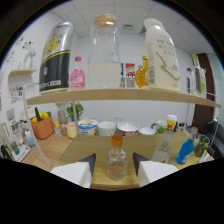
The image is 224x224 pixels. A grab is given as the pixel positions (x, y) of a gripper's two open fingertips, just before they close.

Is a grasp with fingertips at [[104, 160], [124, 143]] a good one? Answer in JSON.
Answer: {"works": true}

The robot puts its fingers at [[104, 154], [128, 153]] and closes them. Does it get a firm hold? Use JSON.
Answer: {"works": true}

